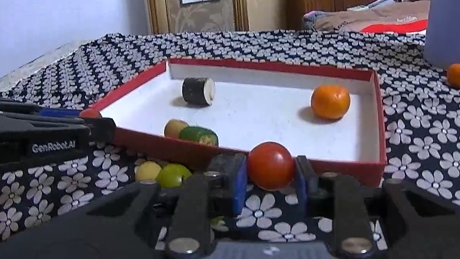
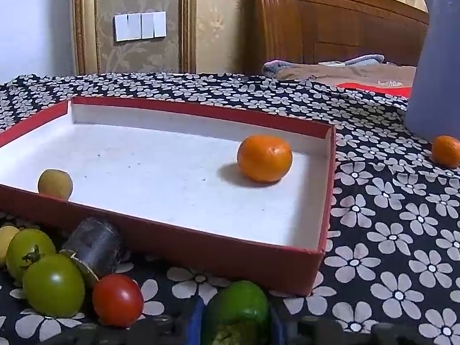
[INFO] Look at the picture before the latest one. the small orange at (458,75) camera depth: 0.387 m
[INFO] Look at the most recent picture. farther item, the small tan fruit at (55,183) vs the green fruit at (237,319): the small tan fruit
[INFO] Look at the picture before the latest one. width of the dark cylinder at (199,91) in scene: 0.043 m
